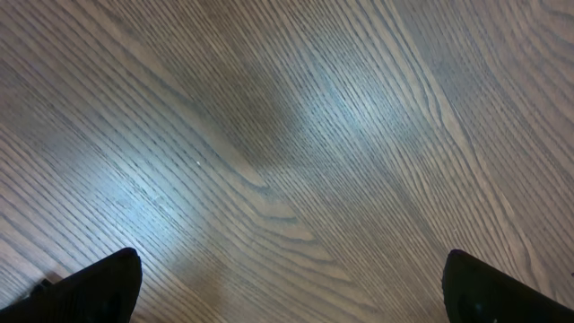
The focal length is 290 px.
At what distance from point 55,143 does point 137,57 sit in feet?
0.306

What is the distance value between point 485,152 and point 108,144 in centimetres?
31.8

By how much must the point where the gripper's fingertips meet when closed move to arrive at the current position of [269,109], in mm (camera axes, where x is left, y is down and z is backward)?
(14, -75, -134)

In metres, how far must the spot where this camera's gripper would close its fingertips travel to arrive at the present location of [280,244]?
0.177

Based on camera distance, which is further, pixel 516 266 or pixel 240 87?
pixel 516 266

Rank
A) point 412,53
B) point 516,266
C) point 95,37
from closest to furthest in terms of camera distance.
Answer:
1. point 95,37
2. point 412,53
3. point 516,266

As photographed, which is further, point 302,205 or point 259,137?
point 302,205

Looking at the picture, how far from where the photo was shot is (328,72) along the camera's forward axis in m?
0.225

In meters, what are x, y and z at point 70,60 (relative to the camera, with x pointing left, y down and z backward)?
(0.155, -0.073, -0.205)

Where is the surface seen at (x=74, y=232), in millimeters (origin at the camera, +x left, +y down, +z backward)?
(181, 59, -244)

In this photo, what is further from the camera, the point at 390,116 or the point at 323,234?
the point at 323,234

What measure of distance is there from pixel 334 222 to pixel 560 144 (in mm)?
219

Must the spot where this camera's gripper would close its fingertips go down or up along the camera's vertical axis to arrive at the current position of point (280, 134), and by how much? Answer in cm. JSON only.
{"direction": "up", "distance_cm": 5.7}

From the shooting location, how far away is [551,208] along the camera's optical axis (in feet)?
0.931

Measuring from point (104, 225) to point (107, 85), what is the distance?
0.384 feet

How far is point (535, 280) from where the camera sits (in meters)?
0.310

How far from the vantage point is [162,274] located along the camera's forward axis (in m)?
0.264

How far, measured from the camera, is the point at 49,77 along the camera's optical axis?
0.679ft

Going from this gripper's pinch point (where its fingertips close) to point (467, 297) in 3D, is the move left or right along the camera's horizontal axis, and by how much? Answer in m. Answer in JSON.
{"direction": "right", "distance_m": 0.049}

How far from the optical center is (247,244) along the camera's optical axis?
0.264m

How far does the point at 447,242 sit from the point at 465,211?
1.41 inches

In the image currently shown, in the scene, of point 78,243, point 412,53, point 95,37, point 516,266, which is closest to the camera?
point 95,37

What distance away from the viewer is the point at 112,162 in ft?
0.753

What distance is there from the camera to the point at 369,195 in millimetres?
260

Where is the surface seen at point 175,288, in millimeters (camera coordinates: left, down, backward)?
(105, 117, -270)

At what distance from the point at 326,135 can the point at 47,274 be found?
0.271 m

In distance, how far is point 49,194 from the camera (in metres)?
0.232
